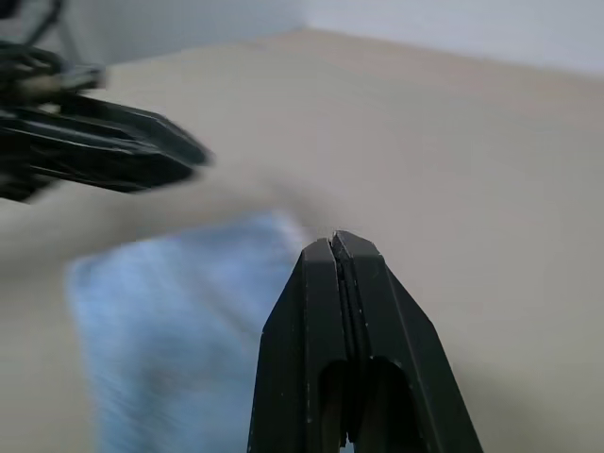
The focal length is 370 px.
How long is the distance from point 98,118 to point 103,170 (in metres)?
0.021

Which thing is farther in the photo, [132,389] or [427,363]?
[132,389]

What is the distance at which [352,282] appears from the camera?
7.2 centimetres

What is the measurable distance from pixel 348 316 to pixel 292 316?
0.034 feet

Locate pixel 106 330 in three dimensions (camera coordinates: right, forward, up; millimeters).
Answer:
(-98, 191, -54)

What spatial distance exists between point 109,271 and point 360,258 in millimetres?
196

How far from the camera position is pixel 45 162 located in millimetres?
144

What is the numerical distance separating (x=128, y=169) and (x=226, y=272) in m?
0.088

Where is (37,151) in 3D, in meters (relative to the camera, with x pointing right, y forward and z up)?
(-0.099, 0.141, 0.029)

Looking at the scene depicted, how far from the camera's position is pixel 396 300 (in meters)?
0.069

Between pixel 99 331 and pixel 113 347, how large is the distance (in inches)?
0.64

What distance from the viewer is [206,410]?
0.497 feet

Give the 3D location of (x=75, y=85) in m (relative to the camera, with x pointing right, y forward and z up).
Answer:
(-0.096, 0.160, 0.061)

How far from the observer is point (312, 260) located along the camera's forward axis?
0.077 metres

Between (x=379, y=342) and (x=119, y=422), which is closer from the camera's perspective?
(x=379, y=342)

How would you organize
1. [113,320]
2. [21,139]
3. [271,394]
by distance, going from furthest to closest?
1. [113,320]
2. [21,139]
3. [271,394]

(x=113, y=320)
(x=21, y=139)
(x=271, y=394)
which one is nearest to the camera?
(x=271, y=394)

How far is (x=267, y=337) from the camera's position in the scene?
6.5 cm

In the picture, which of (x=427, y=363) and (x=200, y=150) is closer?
(x=427, y=363)

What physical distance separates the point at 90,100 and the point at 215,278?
0.109 meters

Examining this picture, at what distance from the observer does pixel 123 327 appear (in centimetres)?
19.1

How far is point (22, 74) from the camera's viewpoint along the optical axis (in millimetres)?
140

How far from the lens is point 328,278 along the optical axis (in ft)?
0.236
